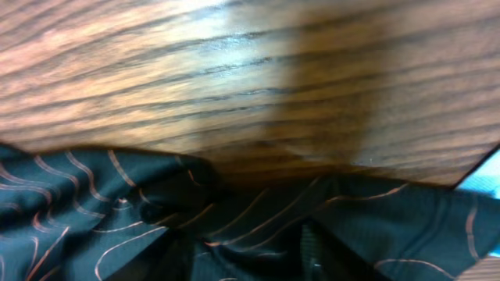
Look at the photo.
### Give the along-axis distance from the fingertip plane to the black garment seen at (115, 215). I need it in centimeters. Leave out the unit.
1.2

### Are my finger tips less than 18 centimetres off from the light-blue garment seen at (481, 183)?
Yes.

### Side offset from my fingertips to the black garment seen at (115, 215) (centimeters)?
left 5.6

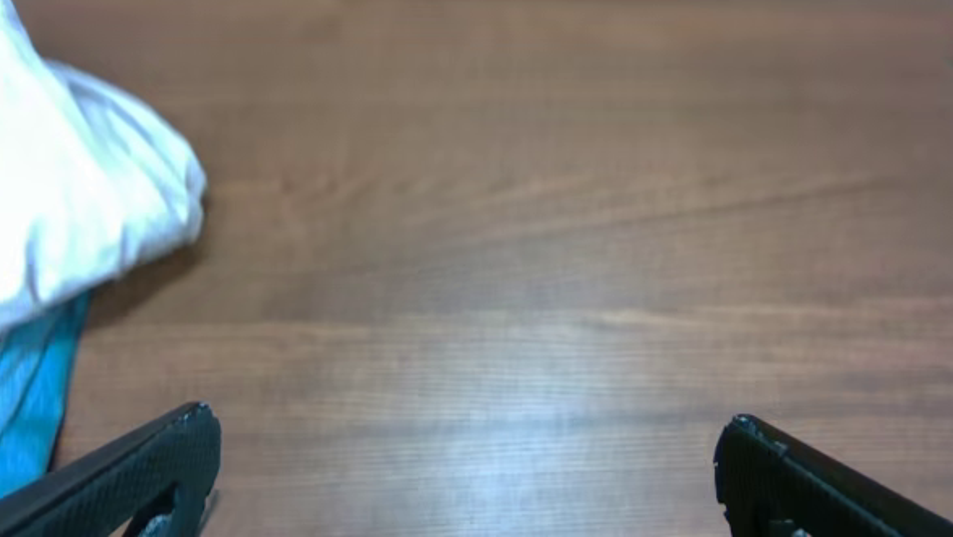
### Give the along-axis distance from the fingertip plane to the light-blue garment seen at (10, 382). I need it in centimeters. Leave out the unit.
16.1

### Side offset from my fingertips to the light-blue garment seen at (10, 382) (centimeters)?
left 26.2

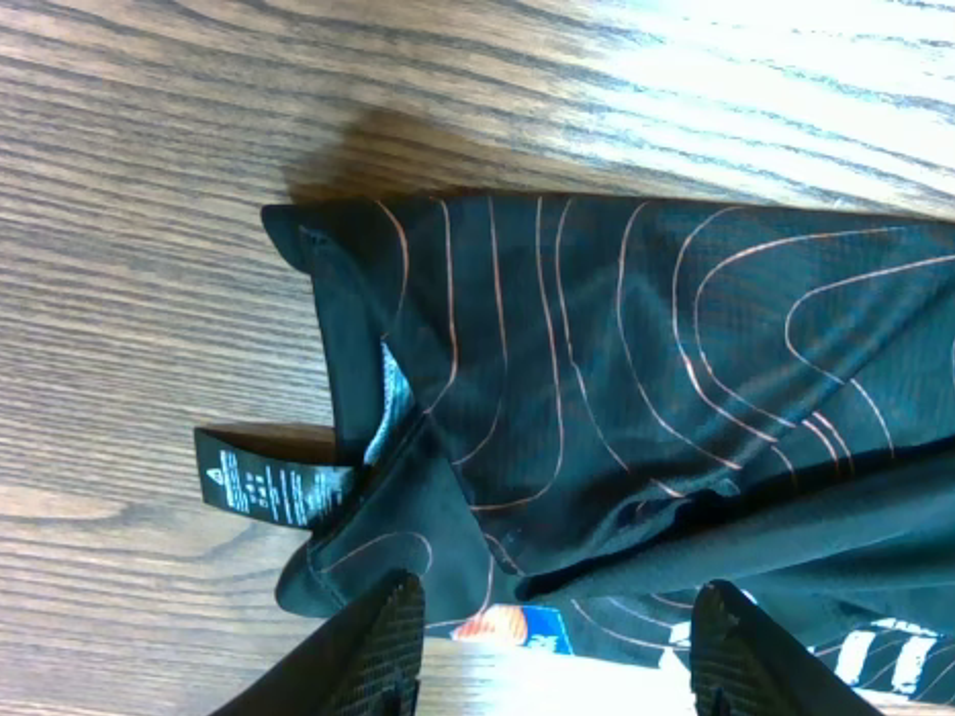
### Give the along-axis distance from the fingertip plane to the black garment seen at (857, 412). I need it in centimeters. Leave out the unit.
8.2

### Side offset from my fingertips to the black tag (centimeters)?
left 8.3

